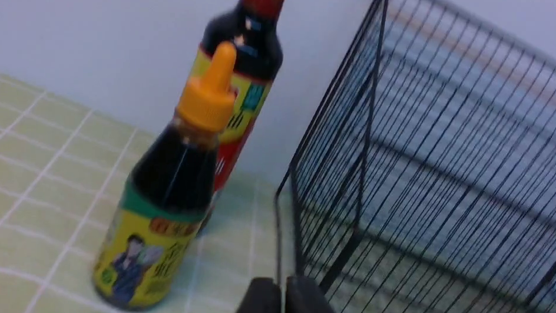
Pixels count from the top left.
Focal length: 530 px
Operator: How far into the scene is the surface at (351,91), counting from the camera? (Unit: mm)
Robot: 529mm.
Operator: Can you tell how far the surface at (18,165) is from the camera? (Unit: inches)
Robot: 17.0in.
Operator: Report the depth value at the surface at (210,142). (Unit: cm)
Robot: 31.9cm.
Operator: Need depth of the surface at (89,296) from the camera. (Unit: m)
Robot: 0.350m.
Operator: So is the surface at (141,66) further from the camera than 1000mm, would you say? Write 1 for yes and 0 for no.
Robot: 0
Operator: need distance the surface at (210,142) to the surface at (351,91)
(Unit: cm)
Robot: 24.5cm.
